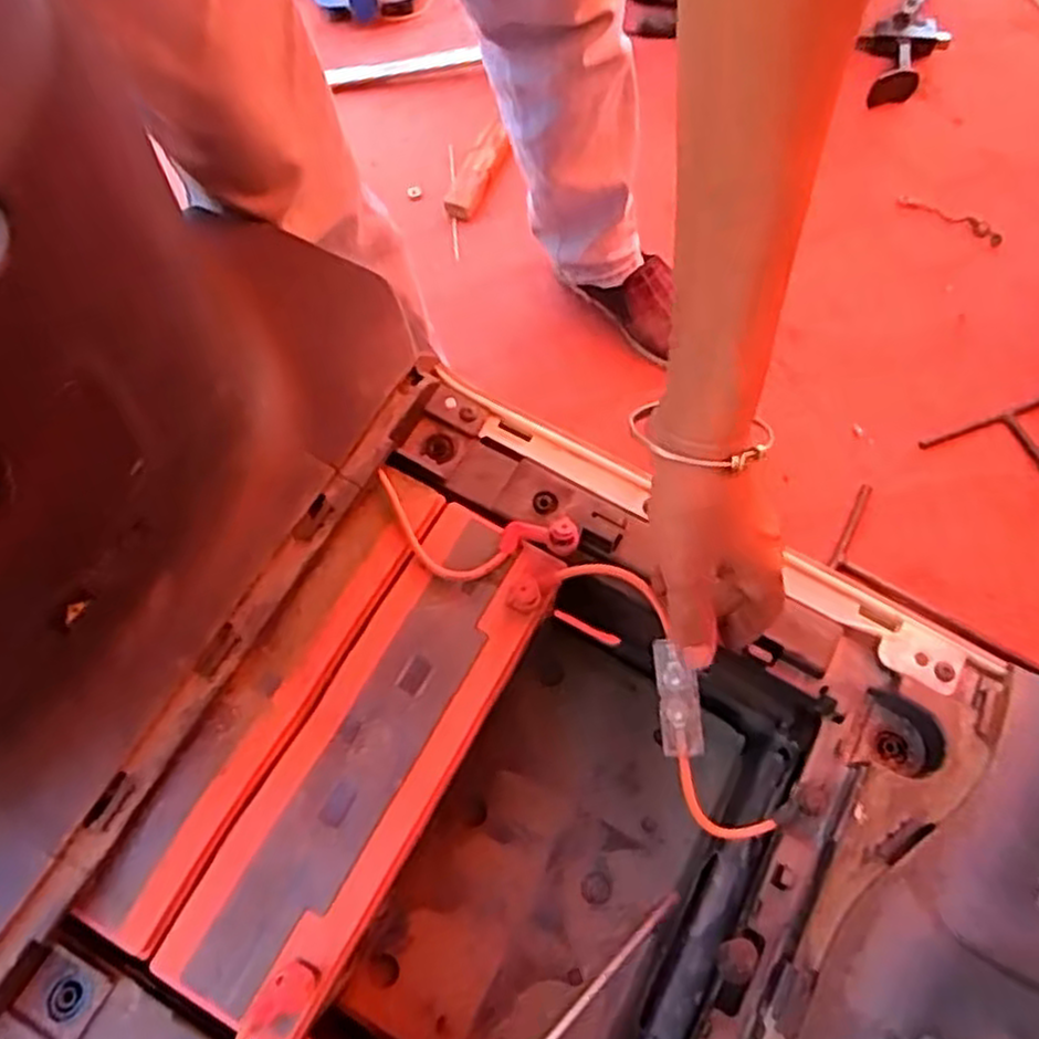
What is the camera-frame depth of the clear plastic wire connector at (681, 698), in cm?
39.8
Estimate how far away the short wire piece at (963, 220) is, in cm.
100.3
